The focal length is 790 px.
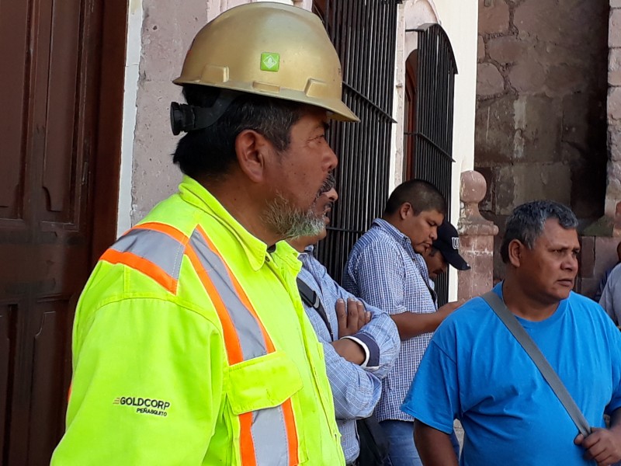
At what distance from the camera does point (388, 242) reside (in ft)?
12.3

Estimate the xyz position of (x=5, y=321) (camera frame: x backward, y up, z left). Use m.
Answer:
(-2.30, -0.26, 0.89)

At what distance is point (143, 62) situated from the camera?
9.71 feet

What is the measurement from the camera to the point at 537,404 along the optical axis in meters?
2.69

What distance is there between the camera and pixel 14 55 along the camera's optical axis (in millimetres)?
2354

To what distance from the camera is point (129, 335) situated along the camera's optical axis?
3.88 ft

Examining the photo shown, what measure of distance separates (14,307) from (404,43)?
4.39m

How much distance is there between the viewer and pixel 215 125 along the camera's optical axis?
155cm

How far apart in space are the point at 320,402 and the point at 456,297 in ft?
20.7

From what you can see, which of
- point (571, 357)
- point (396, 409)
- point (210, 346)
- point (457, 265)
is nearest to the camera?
point (210, 346)

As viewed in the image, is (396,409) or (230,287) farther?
(396,409)

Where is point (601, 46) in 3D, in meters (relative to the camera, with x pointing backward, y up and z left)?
(-10.68, 2.53, -3.95)

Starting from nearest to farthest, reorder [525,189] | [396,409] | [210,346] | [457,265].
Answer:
1. [210,346]
2. [396,409]
3. [457,265]
4. [525,189]

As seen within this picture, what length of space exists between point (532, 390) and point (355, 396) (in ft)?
2.34

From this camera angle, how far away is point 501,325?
113 inches

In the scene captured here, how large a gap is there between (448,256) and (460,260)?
0.15 meters

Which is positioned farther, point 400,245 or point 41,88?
point 400,245

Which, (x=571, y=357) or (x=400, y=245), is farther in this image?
(x=400, y=245)

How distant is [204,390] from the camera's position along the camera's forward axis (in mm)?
1201

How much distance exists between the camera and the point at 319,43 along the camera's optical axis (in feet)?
5.35

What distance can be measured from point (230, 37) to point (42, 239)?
1214 millimetres

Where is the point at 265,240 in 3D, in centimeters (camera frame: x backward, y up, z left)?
(-160, -2, 9)

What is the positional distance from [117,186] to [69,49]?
0.51 m
